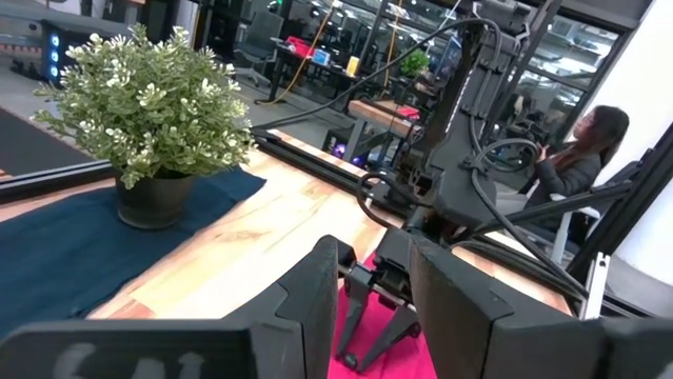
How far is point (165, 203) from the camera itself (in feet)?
1.317

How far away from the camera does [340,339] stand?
34.2 centimetres

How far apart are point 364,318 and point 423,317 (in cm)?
33.6

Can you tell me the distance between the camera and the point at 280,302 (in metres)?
0.065

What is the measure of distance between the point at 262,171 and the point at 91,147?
38.2 centimetres

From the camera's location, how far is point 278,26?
4.612 metres

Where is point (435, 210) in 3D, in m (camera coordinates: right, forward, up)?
(0.101, 0.348, -0.021)

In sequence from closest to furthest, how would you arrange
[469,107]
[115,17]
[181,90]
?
1. [181,90]
2. [469,107]
3. [115,17]

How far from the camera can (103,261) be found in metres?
0.344

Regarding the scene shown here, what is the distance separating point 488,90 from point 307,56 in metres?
3.988

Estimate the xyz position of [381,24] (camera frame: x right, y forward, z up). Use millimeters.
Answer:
(569, 4276, 2067)

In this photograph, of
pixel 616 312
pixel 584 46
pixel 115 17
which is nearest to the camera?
pixel 616 312

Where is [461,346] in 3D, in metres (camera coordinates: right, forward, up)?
(0.026, 0.069, -0.032)

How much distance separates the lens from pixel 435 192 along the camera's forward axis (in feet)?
1.126

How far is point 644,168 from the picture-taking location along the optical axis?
560 millimetres

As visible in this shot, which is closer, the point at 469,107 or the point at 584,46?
the point at 469,107

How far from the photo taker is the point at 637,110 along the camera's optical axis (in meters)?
3.674

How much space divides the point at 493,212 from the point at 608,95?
4.824 meters

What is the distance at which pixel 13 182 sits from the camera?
1.263 feet

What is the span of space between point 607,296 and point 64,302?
0.859 m

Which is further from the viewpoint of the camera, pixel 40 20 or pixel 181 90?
pixel 40 20

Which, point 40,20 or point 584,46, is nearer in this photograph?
point 40,20

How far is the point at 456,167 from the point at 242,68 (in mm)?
5061
